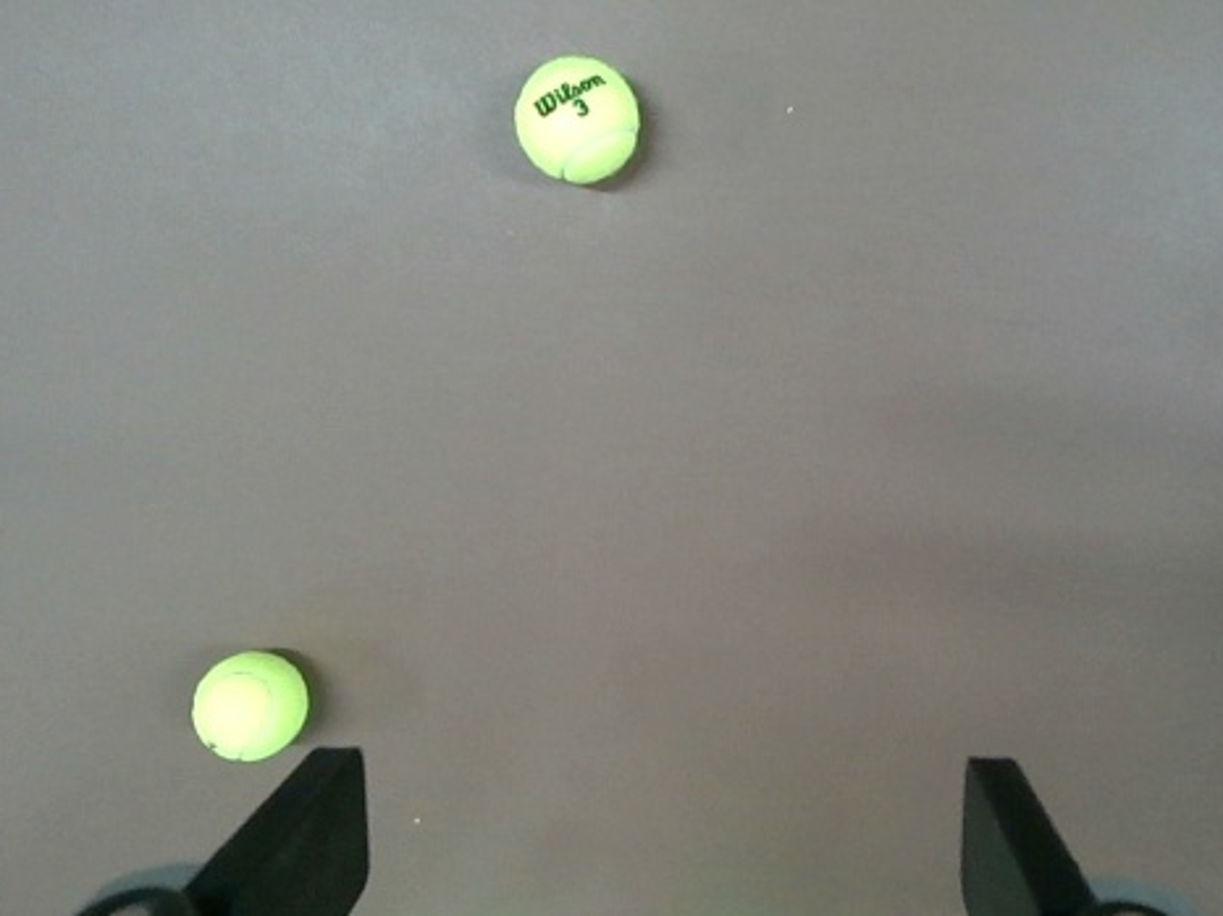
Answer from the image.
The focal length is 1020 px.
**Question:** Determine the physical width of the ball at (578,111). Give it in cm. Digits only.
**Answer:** 6.8

